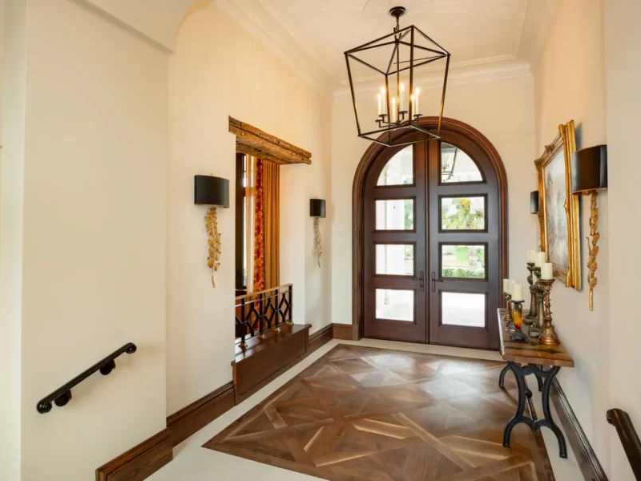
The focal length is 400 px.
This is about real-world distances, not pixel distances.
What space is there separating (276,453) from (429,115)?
463 centimetres

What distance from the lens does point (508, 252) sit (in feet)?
17.1

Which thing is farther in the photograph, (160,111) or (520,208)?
(520,208)

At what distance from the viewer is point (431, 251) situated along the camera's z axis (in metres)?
5.69

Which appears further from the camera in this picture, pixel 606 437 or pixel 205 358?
pixel 205 358

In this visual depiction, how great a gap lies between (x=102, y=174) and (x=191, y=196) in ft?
2.90

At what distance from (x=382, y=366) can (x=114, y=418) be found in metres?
3.11

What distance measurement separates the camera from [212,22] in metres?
3.33

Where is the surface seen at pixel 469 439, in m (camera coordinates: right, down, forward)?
(1.10, 1.47, 2.98)

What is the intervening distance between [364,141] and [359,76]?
887 mm

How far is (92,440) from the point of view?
2.15 m

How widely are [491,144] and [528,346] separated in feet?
10.5

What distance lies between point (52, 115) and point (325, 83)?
420cm

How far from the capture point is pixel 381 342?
230 inches

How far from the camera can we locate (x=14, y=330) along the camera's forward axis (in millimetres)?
1851

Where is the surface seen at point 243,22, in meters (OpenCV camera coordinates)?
(-0.74, -2.06, 3.77)

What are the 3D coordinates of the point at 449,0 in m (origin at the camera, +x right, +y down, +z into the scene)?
(1.18, -2.20, 3.71)

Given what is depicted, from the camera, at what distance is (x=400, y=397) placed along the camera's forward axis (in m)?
3.78

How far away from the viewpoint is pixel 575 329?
2823mm

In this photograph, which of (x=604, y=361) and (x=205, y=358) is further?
(x=205, y=358)

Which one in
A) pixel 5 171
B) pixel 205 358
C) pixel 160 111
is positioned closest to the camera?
pixel 5 171

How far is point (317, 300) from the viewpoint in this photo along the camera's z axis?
5.54 meters

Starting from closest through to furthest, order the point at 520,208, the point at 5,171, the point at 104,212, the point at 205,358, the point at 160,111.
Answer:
the point at 5,171, the point at 104,212, the point at 160,111, the point at 205,358, the point at 520,208
